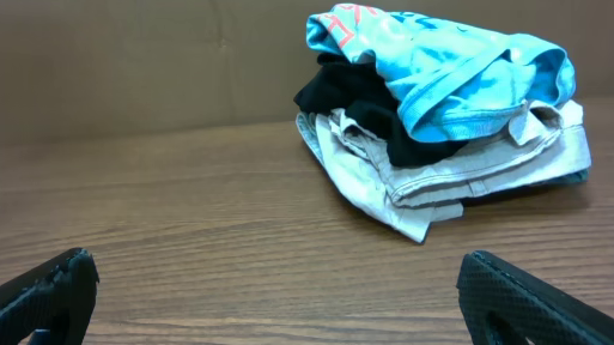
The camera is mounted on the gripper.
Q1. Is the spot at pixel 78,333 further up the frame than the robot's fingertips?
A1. no

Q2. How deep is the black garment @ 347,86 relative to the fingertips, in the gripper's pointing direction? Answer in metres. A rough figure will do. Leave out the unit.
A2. 0.34

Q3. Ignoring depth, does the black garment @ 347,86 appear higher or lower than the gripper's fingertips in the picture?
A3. higher

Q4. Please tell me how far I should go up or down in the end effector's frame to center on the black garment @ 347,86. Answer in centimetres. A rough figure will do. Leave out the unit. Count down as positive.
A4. +7

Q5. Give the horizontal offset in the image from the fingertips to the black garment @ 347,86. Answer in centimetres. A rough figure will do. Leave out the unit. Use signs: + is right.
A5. +8

